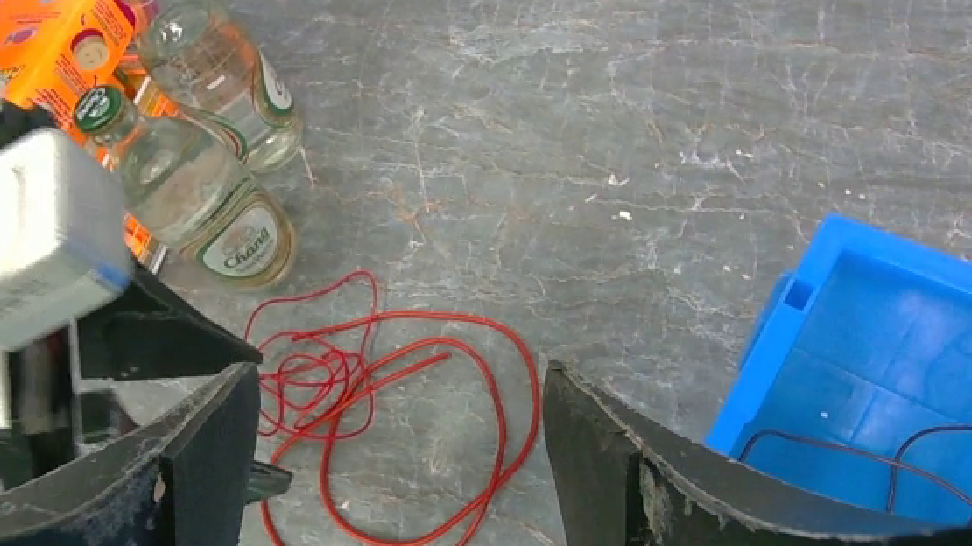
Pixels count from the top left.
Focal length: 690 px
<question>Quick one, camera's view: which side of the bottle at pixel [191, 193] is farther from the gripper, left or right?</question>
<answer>Left.</answer>
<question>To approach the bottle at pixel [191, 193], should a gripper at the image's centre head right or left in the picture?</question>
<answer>Left.</answer>
